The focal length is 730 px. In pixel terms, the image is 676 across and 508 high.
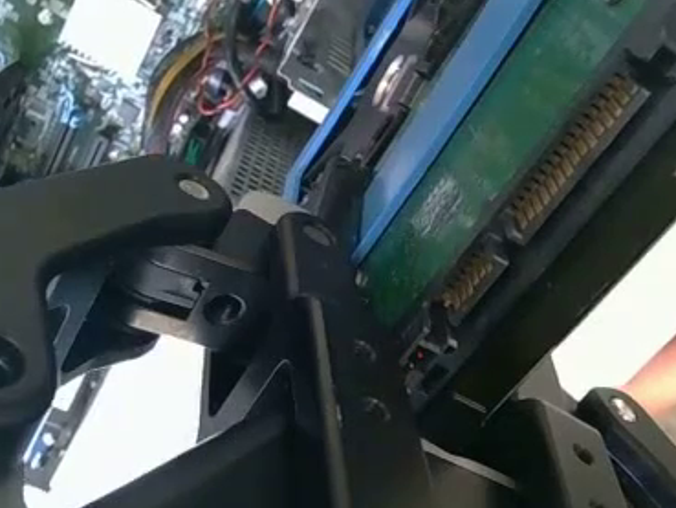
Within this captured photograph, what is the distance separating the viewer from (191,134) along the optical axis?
0.403 metres

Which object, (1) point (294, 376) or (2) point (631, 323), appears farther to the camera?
(2) point (631, 323)

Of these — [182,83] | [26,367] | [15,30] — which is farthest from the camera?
[15,30]

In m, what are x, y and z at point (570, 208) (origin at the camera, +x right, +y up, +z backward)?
(0.032, 0.006, -0.098)

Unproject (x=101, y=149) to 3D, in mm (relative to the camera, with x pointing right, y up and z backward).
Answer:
(-143, 63, -444)

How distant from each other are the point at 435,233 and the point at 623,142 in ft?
0.114

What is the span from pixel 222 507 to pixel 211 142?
36.4cm

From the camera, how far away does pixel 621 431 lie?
4.42 inches

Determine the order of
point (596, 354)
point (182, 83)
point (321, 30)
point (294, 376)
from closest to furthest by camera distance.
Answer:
point (294, 376) < point (321, 30) < point (182, 83) < point (596, 354)

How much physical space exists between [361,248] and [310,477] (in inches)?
2.57

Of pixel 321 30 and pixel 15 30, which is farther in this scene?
pixel 15 30

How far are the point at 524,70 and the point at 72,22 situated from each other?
0.359 metres

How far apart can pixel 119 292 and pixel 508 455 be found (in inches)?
2.41

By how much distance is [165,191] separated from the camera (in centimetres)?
10.6

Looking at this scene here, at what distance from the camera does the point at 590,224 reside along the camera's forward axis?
0.317 ft

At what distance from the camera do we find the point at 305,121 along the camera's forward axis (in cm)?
42.4

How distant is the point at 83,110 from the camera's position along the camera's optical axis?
0.437 m

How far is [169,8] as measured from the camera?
40.5 cm

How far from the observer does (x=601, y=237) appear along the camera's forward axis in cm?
9.7

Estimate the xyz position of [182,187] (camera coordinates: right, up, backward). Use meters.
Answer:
(-0.023, 0.010, -0.109)

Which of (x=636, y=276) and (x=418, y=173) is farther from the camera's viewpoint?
(x=636, y=276)

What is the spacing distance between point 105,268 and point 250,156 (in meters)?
0.255

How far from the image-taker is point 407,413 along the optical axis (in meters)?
0.084
